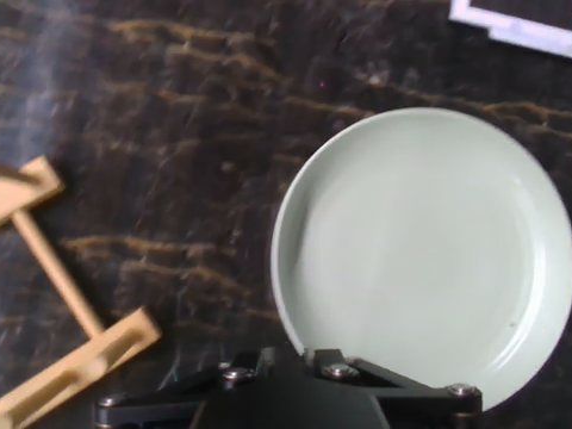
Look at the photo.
> How far would I have to move to get from the surface at (555, 37) to the surface at (570, 194) in a straight line? Give it in millimetres. Just the number.
126
> How far would I have to move to get from the surface at (548, 199) to the surface at (167, 128) in a straight line? Give it in millimetres. Just the number.
268
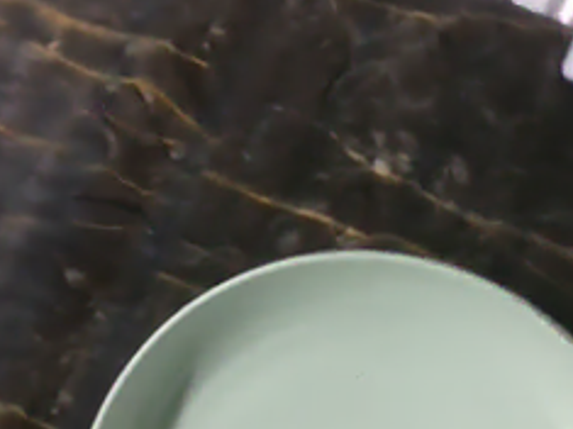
> How far would I have to move to get from the surface at (357, 361) to the surface at (154, 262) in a straight line? Give it in millimetres. Just the number.
83
> How far would I have to move to get from the surface at (405, 400) to the surface at (540, 257) in a straight line? Give it in millimetres. Just the number.
68
